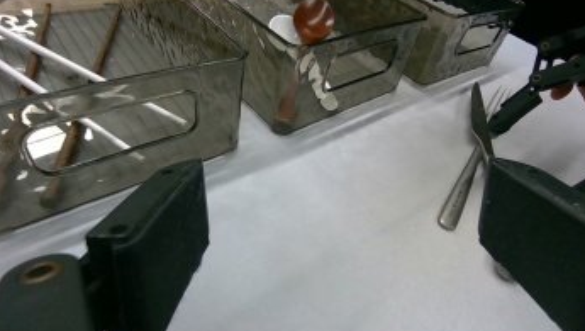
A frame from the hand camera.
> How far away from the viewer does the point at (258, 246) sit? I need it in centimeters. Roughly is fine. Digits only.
21
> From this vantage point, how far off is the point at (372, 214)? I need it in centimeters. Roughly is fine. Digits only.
24
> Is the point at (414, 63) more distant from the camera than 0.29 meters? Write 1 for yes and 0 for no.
1
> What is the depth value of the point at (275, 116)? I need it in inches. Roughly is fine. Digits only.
11
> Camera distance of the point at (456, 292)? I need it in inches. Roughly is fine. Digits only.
8
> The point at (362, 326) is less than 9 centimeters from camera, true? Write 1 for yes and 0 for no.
0
